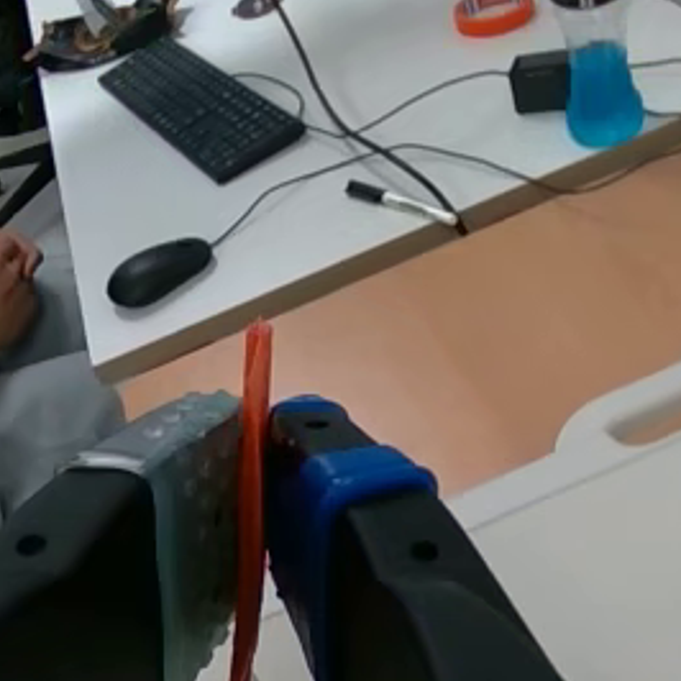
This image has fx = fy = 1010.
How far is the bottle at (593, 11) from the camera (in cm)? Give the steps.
Actual span ≈ 5.6 cm
Endpoints: (558, 15), (627, 9)
Span in the image = √((627 - 558)² + (15 - 9)²) = 69 px
Depth = focal length × actual span / span in the image = 1010 × 5.6 / 69 = 82.0 cm
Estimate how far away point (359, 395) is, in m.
0.764
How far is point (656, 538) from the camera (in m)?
0.350
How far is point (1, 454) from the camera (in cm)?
107.1
